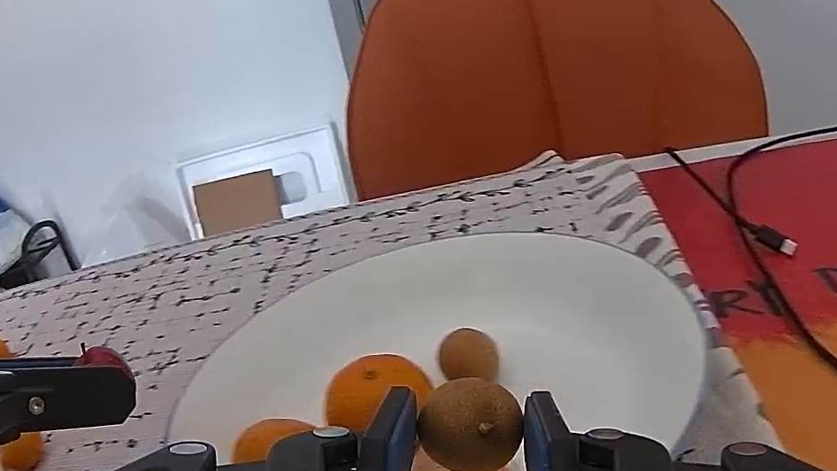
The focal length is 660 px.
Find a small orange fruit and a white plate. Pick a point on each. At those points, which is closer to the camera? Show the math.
Small orange fruit: pixel (359, 386), depth ≈ 23.3 cm
White plate: pixel (586, 322), depth ≈ 27.5 cm
Compare the depths: 23.3 < 27.5
Closer: small orange fruit
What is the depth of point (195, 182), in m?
1.71
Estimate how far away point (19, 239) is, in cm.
163.7
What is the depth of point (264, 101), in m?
1.66
